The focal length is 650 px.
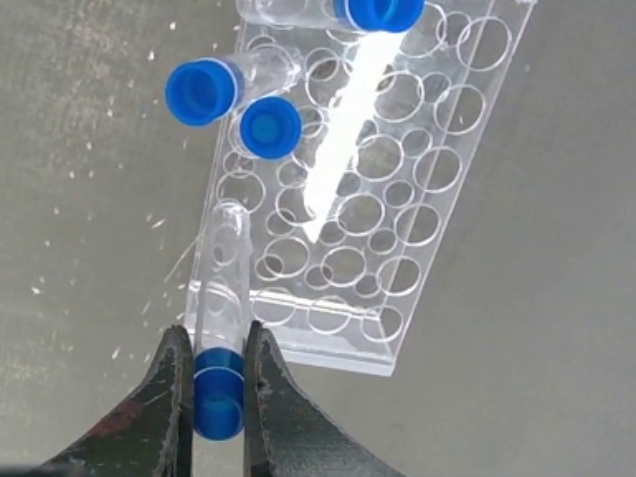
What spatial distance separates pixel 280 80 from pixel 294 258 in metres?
0.071

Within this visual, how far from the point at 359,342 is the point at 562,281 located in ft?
0.273

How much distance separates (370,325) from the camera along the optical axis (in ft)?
0.872

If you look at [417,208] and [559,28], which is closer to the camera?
[559,28]

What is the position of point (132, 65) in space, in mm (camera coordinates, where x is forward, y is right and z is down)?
(208, -61, -57)

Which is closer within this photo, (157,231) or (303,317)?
(157,231)

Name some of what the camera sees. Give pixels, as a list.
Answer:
- clear tube rack (367, 167)

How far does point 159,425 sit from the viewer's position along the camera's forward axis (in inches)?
3.43

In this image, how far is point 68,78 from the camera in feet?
0.678

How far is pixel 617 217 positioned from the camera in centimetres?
25.6

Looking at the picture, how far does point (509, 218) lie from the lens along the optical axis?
0.251m

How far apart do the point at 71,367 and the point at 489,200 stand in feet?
0.586

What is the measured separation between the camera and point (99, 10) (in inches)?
7.82

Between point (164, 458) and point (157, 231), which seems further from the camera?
point (157, 231)

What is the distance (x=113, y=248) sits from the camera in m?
0.237

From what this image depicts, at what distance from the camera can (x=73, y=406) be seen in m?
0.269

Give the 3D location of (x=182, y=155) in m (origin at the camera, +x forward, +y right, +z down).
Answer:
(0.224, -0.047, -0.029)

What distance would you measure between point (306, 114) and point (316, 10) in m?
0.038
